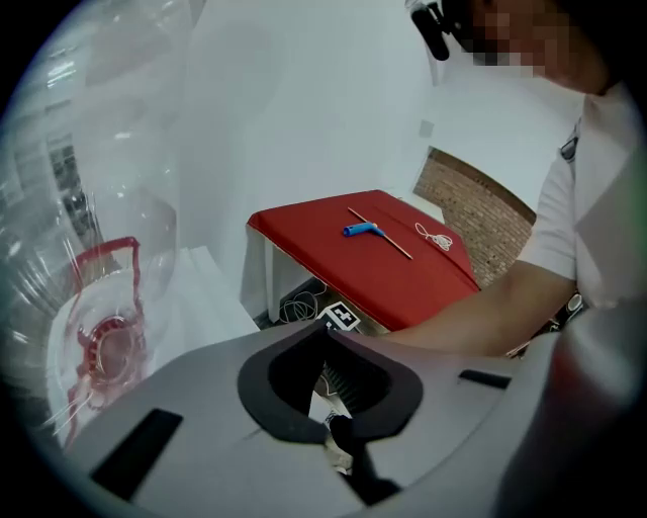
- how about pixel <393, 239>, is it farther than 40 cm from the camera
(Y/N)
= Y.
- which one closer to camera, pixel <314, 113> or pixel <194, 325>?
= pixel <194, 325>
- Which one is more distant from the lens: pixel <322, 161> or pixel <237, 152>?
= pixel <322, 161>
- What is the true 3D distance from pixel <322, 161> to pixel <274, 235>? Measure in centimeters. Leave out the unit.
= 38.3
- Estimate depth: pixel <444, 290>. Measure in centimeters. Leave out the unit.
= 40.1
- Find the depth of pixel <274, 235>. Measure in centimeters. Leave out the unit.
= 43.5
